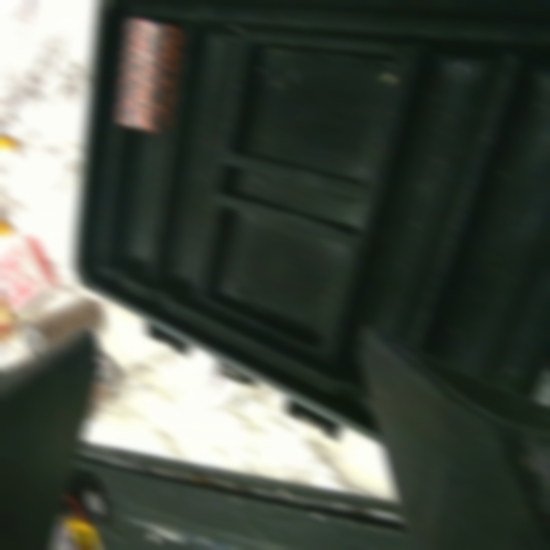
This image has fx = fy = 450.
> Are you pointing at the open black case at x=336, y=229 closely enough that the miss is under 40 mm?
no
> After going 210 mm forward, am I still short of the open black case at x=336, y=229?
no
